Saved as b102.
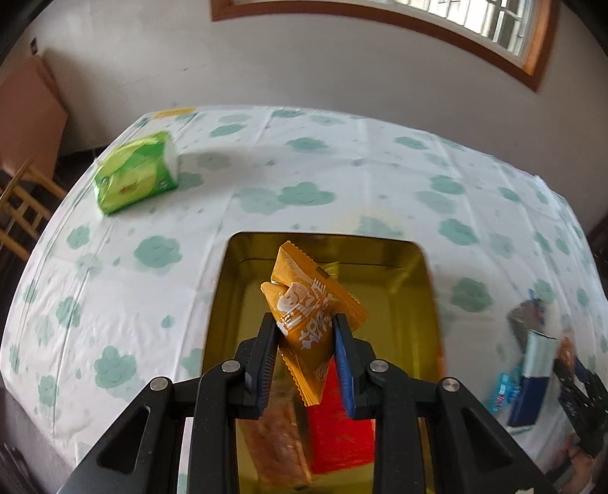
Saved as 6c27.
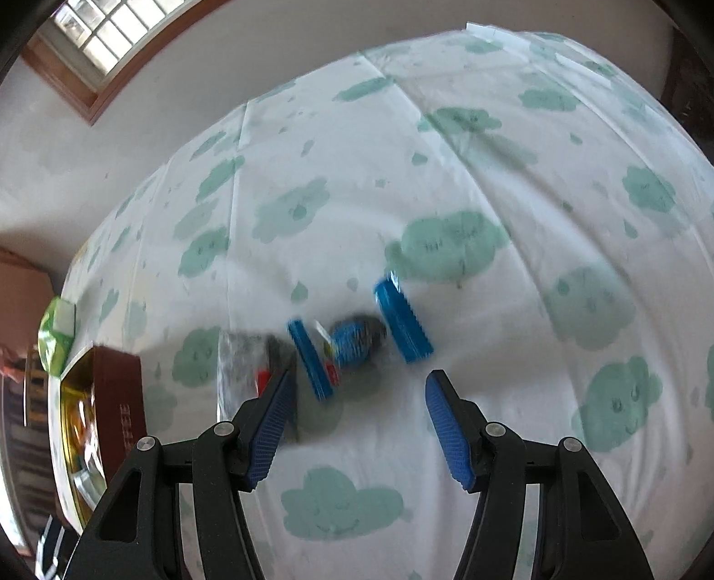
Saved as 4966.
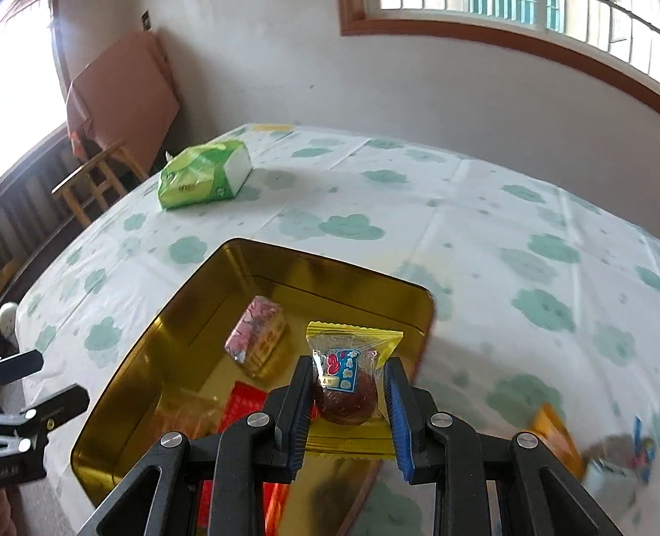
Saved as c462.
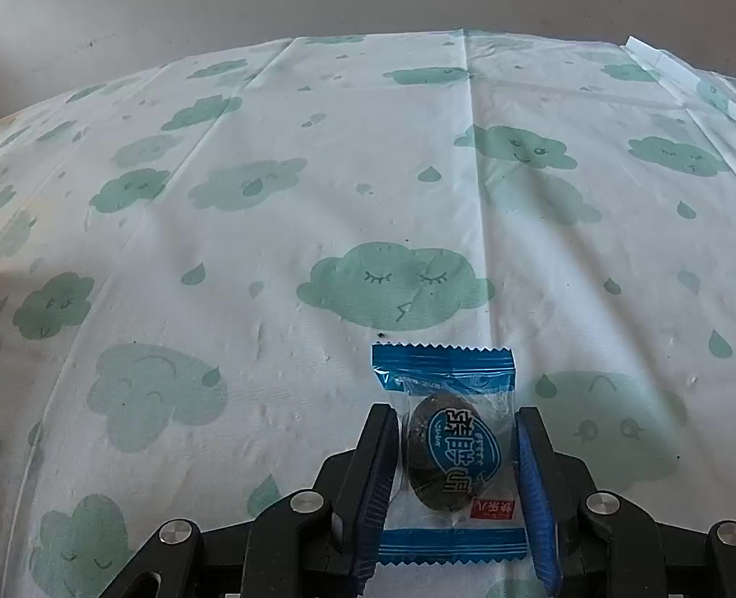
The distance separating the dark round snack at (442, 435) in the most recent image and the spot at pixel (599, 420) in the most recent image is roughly 56 mm.
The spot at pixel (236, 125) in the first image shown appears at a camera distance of 404 mm.
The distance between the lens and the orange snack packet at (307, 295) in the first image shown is 106 mm.
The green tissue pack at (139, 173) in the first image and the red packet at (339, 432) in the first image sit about 371 mm from each other.
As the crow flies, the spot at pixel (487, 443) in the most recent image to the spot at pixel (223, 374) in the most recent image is 95 mm.
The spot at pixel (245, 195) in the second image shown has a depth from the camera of 224 mm.
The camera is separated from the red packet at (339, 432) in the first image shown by 146 mm.
